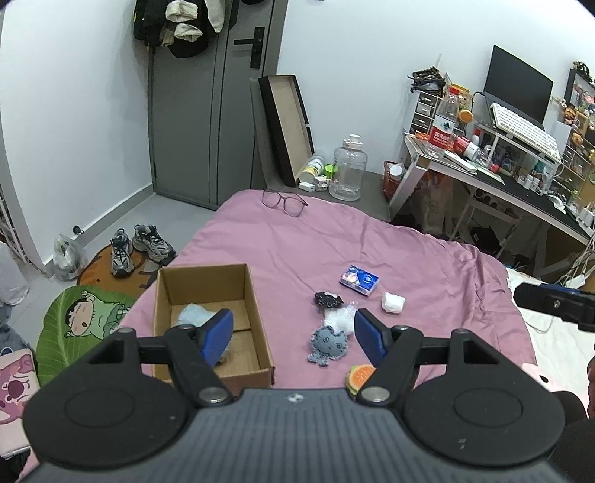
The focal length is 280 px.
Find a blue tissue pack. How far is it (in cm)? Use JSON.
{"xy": [359, 279], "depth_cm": 57.6}
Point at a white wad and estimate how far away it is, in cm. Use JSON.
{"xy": [392, 303], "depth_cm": 51.2}
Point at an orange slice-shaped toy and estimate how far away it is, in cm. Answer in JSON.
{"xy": [359, 375], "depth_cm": 38.4}
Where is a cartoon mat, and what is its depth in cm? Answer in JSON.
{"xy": [84, 320], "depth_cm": 85.0}
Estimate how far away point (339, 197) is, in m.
0.953
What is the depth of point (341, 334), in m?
0.446
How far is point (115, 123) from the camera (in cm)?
113.9
